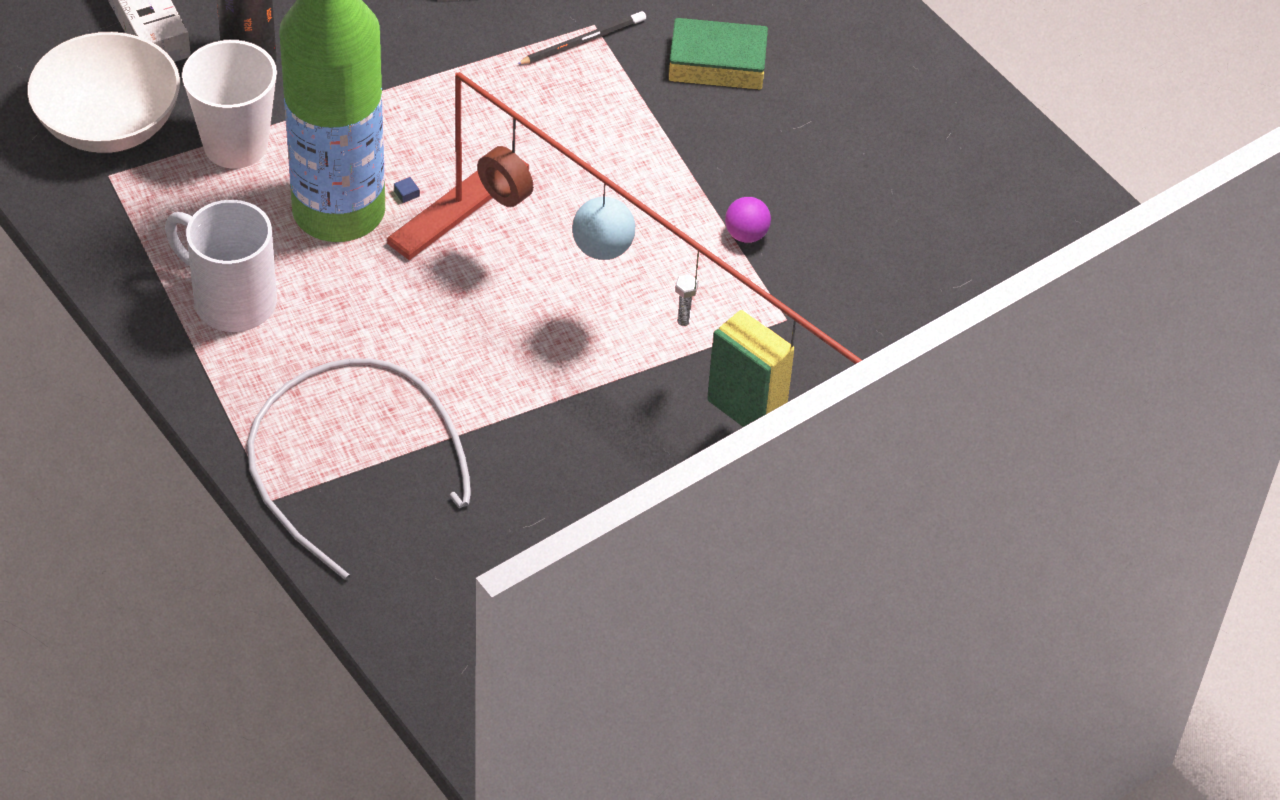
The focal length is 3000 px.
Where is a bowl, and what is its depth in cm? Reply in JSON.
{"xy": [104, 91], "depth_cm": 289.0}
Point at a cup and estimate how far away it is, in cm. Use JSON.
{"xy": [231, 100], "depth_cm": 285.6}
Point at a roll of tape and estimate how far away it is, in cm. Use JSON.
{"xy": [505, 176], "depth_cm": 268.9}
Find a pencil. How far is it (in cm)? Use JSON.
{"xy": [583, 38], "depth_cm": 295.8}
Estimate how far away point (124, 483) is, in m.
3.507
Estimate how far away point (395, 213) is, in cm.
281.6
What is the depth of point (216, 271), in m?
2.654
